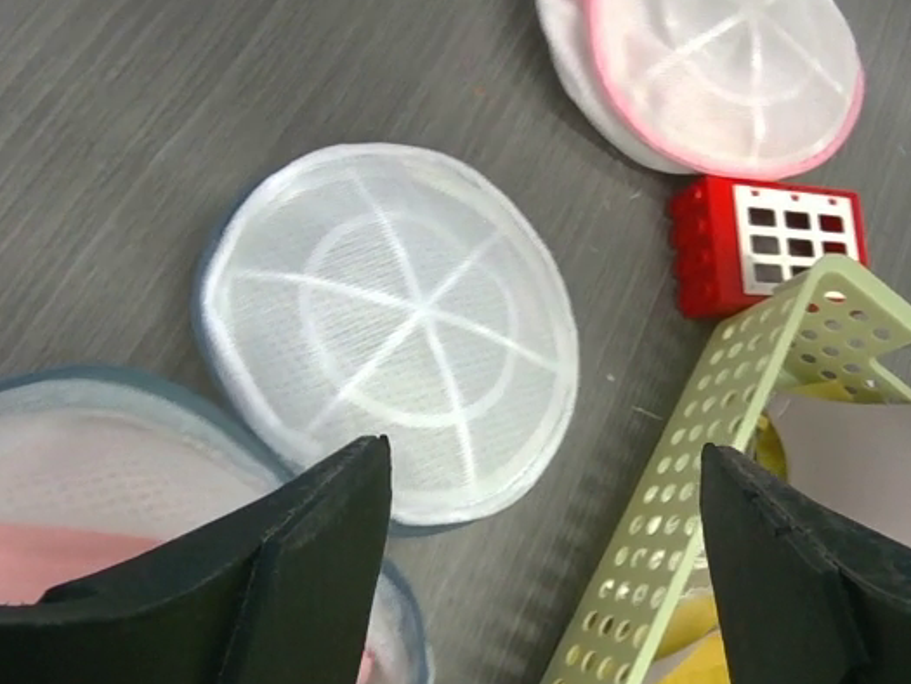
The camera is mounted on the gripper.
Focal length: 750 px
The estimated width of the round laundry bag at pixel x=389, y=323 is 16 cm.
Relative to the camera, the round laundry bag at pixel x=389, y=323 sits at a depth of 29 cm.
